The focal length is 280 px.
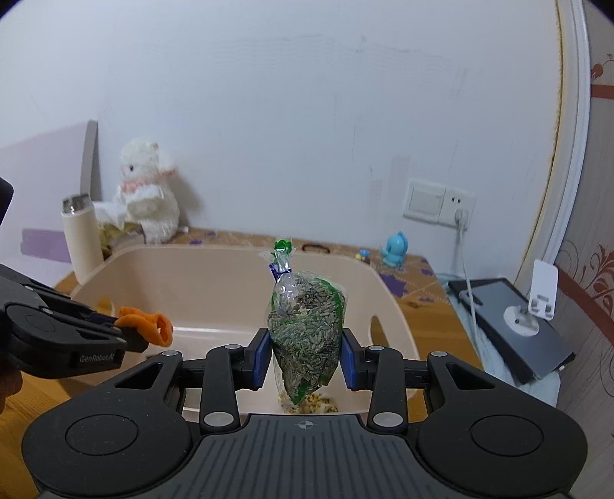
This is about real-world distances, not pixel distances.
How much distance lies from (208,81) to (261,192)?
280 mm

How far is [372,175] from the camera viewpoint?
0.57 metres

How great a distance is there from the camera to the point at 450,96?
1.534 feet

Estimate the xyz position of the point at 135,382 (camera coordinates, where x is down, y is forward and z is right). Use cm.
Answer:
(3.5, 7.3, -5.2)

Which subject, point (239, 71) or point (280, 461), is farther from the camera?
point (239, 71)

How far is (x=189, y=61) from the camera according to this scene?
1.518 feet

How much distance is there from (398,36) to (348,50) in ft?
0.37

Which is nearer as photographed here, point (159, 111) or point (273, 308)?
point (273, 308)

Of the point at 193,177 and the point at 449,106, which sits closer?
the point at 449,106

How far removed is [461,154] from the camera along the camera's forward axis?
20.75 inches

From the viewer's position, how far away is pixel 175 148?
0.56 metres

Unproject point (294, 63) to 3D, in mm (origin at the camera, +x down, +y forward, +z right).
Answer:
(-414, 466, -21)

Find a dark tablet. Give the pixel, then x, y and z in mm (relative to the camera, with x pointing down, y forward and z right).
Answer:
[542, 351], at (163, 411, 476)

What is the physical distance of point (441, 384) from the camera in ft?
0.23

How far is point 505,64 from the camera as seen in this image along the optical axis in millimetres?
400

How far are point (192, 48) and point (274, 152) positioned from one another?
0.32 meters

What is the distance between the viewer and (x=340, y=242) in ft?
2.13

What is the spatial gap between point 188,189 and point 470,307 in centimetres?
68.0
